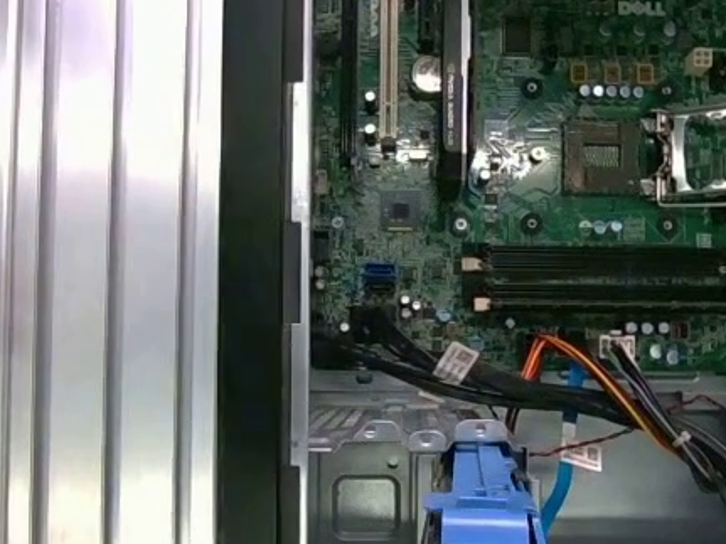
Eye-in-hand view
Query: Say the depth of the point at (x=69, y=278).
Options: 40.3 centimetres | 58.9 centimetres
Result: 40.3 centimetres
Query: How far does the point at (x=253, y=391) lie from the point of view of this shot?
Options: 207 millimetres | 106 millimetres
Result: 207 millimetres
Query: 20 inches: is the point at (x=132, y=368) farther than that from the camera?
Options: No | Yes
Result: No
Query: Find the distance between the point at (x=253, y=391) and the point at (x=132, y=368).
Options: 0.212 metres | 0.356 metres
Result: 0.212 metres
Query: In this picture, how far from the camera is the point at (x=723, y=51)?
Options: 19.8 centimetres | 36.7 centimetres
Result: 36.7 centimetres
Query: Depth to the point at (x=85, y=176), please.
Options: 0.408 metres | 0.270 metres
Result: 0.408 metres
